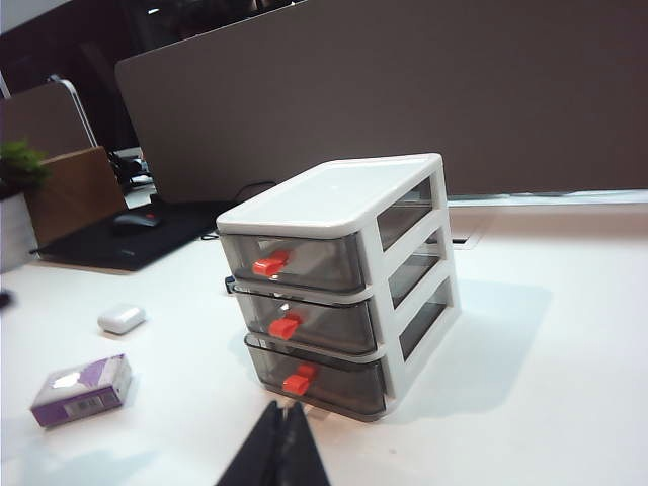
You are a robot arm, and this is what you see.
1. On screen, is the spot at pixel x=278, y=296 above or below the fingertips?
above
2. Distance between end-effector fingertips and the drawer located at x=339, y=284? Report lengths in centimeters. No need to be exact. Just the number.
21
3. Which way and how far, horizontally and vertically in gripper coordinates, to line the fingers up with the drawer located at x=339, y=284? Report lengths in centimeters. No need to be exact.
right 1, down 10
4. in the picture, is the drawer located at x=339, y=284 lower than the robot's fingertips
no
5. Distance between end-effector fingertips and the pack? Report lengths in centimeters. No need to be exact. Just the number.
40
